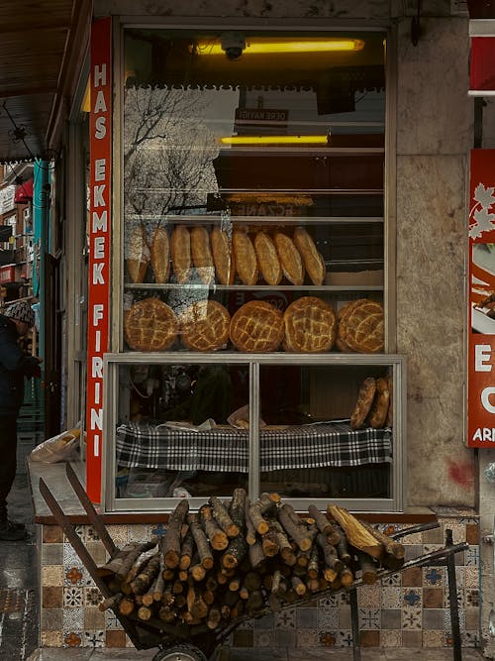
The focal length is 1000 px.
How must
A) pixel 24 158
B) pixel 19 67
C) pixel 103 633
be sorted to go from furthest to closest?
1. pixel 24 158
2. pixel 19 67
3. pixel 103 633

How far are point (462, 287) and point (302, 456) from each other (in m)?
1.40

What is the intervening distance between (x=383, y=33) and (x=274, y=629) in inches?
142

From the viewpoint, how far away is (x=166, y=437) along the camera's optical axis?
6.06m

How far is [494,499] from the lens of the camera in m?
5.88

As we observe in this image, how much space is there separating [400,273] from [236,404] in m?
1.27

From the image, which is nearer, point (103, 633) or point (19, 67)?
point (103, 633)

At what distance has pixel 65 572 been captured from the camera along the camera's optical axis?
225 inches

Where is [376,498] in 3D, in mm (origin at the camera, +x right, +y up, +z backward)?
(771, -1005, -5949)

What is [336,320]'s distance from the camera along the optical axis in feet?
20.1

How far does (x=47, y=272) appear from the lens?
11250mm

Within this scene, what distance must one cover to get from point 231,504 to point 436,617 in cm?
163

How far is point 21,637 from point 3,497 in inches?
119

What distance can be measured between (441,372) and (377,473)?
72 cm

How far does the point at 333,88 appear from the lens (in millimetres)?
6188

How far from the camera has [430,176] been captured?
234 inches

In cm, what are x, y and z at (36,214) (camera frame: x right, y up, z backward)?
(-398, 218, -1878)

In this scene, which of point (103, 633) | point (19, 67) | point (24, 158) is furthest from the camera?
point (24, 158)

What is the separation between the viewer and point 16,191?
24953 mm

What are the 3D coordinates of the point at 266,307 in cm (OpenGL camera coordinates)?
(12, 14, -615)

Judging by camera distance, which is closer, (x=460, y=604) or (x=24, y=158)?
(x=460, y=604)

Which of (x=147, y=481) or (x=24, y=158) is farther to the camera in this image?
(x=24, y=158)

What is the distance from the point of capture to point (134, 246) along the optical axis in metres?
6.11
